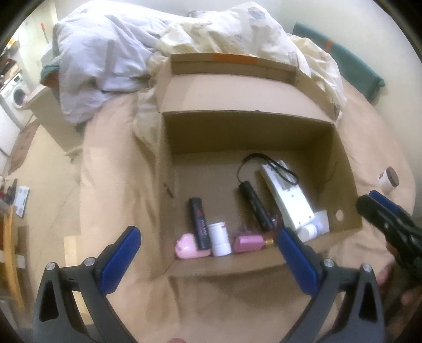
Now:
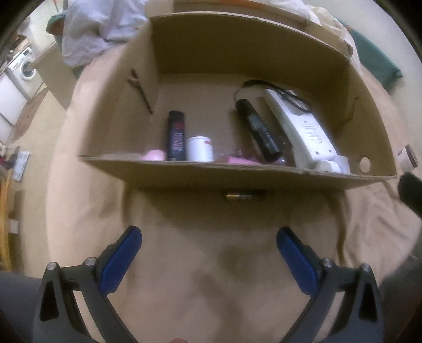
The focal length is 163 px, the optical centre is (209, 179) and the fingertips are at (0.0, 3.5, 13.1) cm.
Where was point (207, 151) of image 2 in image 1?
[224, 234]
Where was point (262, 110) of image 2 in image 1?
[258, 185]
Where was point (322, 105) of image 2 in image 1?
[308, 161]
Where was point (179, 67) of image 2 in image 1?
[188, 149]
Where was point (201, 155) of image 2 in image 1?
[221, 239]
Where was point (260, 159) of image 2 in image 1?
[259, 230]
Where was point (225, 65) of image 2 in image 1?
[228, 145]
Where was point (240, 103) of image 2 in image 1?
[243, 186]
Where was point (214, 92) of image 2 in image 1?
[221, 172]
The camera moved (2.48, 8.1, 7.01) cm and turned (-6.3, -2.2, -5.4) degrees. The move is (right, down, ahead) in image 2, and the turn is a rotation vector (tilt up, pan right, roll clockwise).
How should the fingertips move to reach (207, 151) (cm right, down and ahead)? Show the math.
In image 1: (224, 234)
Lens distortion: small
Without the rotation = (224, 234) rotated by (6.3, 2.2, 5.4) degrees = (225, 216)
Parallax in y = 216 - 151 = 65 px
Pixels from centre = 216 - 179 = 37 px
Depth = (focal length · move down - pixels from centre · move ahead) / parallax = (163 · 8.1 - 37 · 7.01) / 65 = (1320.3 - 259.37) / 65 = 1060.93 / 65 = 16.3 cm
Right of the camera = (x - centre x) · depth / focal length = (207 - 209) · 16.3 / 163 = -0.2 cm
Down from the camera = (y - centre y) · depth / focal length = (151 - 179) · 16.3 / 163 = -2.8 cm
Offset = (right, down, depth) - fingertips = (-0.2, -2.8, 16.3) - (0.0, 3.5, 13.1) = (-0.2, -6.3, 3.2) cm
Between the fingers? no
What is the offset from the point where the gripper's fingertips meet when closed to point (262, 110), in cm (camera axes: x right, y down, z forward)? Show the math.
In image 1: (258, 185)
Lens distortion: too large to triangulate
Depth by eye ≈ 19.5 cm
Right of the camera ≈ 7.0 cm
Down from the camera ≈ -9.1 cm
Offset = (right, down, depth) - fingertips = (7.0, -9.1, 19.5) - (0.0, 3.5, 13.1) = (7.0, -12.6, 6.4) cm
Between the fingers? no
